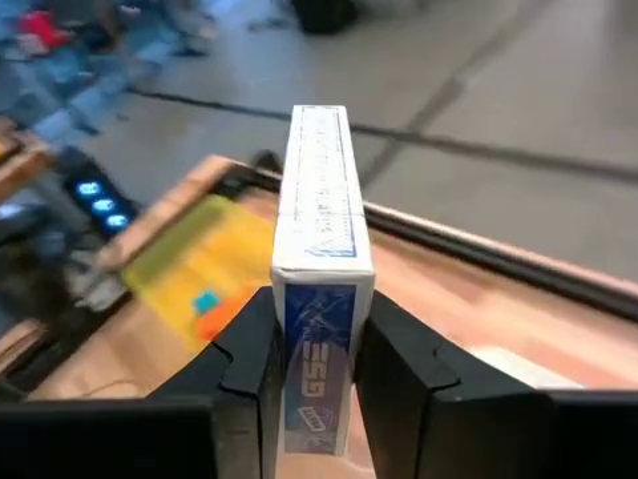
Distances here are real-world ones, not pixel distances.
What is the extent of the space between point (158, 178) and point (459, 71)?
1976mm

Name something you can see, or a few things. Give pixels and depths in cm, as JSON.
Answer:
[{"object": "blue-and-white card box", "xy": [318, 228], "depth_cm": 8.6}]

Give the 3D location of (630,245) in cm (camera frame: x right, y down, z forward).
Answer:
(99.3, 1.9, 146.2)

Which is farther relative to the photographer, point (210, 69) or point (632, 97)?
point (210, 69)

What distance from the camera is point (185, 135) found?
10.290 feet

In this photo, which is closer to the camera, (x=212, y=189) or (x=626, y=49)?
(x=212, y=189)

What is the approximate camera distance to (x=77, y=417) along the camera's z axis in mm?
32

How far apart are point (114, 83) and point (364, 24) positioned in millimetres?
2442

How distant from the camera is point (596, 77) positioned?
2083mm

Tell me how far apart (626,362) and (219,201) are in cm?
55.9

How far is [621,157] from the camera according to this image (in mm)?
1713

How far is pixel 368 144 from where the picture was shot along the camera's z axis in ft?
7.73

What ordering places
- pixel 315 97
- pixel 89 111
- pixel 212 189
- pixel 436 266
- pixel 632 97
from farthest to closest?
pixel 89 111 → pixel 315 97 → pixel 632 97 → pixel 212 189 → pixel 436 266

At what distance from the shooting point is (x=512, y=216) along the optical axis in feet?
5.58

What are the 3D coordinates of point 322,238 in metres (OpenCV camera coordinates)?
(0.000, 0.000, 0.083)

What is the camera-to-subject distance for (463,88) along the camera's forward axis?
239.2cm

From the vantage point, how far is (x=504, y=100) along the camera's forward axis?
7.220 ft

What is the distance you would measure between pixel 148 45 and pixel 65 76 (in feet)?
2.87
